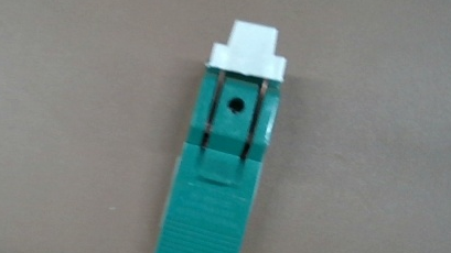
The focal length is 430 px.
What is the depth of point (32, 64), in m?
0.28
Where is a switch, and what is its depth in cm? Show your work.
Location: (224, 180)
Opposite edges: (184, 143), (262, 163)
Size in pixels = √((262 - 184)² + (163 - 143)²) = 81 px
Real size ≈ 4.3 cm
Distance from the camera = focal length × real size / size in pixels = 430 × 4.3 / 81 = 22.8 cm
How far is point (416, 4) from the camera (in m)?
0.27
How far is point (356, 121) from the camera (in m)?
0.26
